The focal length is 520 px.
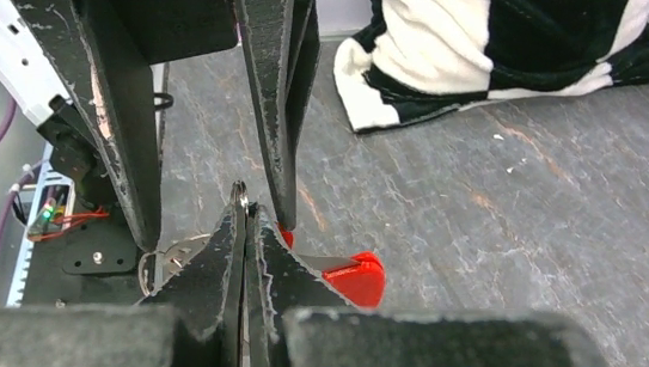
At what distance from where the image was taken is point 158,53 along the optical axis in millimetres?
191

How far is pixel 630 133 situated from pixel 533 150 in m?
0.121

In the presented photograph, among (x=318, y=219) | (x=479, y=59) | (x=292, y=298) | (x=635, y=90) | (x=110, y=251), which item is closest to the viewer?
(x=292, y=298)

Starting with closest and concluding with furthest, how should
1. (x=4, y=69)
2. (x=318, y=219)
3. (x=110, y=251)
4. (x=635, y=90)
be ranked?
(x=4, y=69) < (x=110, y=251) < (x=318, y=219) < (x=635, y=90)

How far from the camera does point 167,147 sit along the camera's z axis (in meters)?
0.563

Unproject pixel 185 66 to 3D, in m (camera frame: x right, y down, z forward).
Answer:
(-0.178, -0.150, 0.641)

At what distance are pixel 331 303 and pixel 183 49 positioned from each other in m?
0.143

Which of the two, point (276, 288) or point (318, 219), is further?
point (318, 219)

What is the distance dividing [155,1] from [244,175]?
0.388 m

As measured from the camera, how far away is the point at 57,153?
41.1 cm

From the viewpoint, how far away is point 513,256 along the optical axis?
52.5 cm

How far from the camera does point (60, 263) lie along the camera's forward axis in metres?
0.462

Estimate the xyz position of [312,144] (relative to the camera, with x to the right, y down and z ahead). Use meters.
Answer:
(-0.015, -0.045, 0.585)

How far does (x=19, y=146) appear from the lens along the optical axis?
0.541 meters

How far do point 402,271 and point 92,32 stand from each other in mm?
409

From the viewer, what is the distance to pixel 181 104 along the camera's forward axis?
0.602 m

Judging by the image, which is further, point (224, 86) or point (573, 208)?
point (224, 86)

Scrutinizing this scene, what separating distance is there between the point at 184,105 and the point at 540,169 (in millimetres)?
405

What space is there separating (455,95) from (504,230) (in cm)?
16.3

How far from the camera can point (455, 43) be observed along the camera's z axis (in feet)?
1.824

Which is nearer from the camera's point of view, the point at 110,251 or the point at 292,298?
the point at 292,298

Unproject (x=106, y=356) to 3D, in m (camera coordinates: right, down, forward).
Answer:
(-0.014, 0.011, 0.031)

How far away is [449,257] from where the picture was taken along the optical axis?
1.694 feet
